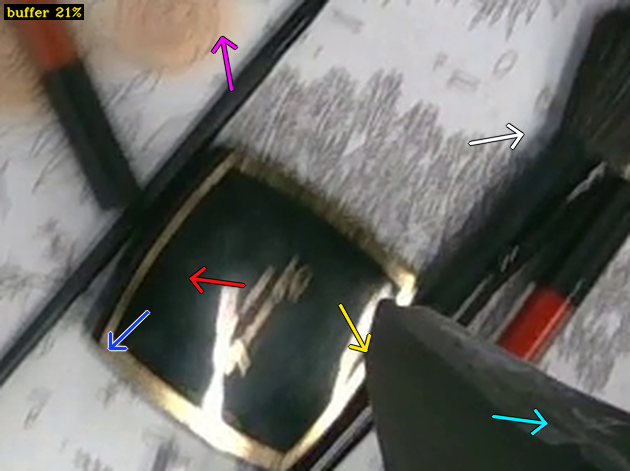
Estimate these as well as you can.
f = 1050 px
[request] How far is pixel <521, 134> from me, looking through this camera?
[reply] 11.8 in.
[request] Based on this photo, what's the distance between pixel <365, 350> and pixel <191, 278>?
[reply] 1.9 in.
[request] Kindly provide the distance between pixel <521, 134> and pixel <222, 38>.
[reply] 3.4 in.
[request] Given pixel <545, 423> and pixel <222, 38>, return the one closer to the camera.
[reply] Pixel <545, 423>.
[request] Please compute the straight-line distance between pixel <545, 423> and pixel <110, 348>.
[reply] 6.6 in.
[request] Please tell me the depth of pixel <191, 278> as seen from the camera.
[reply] 10.1 in.
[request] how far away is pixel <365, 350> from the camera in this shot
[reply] 10.7 in.
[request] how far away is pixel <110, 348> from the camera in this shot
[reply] 10.0 in.
